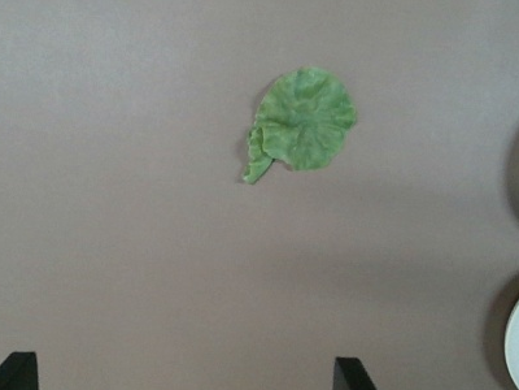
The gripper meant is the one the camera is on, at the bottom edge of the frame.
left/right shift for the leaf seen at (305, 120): right 10.9 cm
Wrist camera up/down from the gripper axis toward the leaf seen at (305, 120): up
